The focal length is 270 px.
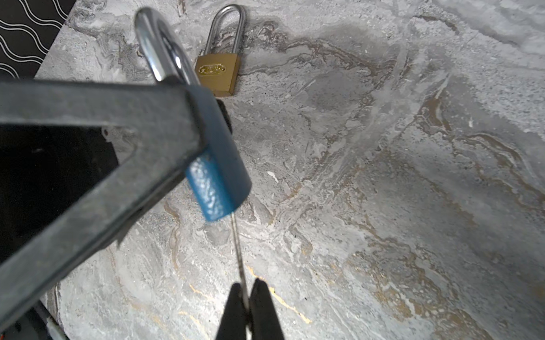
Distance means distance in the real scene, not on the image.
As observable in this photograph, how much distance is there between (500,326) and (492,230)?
0.178 feet

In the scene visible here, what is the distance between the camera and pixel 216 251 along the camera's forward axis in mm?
256

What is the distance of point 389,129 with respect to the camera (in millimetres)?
230

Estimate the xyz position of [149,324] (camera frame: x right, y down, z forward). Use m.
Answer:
(-0.121, 0.141, 0.261)

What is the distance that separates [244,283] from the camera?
0.10 metres

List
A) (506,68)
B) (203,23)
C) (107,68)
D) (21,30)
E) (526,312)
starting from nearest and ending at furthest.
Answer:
(526,312) < (506,68) < (203,23) < (107,68) < (21,30)

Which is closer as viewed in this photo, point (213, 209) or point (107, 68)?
point (213, 209)

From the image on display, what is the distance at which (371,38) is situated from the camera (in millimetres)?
252

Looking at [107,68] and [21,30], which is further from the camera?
[21,30]

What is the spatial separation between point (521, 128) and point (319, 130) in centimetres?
14.1

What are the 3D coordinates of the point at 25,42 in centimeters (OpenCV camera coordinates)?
(-49.3, -23.8, 46.4)

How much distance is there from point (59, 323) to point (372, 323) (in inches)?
13.24

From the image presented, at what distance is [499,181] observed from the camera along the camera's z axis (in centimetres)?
20.0

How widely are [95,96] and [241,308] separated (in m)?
0.07

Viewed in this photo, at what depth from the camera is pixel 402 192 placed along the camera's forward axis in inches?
8.57

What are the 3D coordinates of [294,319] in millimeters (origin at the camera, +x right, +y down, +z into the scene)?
(16, 110, 222)

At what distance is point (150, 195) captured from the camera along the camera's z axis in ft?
0.21

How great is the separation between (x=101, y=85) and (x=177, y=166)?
2.4 centimetres

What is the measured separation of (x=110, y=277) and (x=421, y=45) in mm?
380

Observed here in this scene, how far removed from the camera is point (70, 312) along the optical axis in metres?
0.30

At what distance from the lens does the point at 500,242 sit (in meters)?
0.19

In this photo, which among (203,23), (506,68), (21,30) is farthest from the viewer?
(21,30)
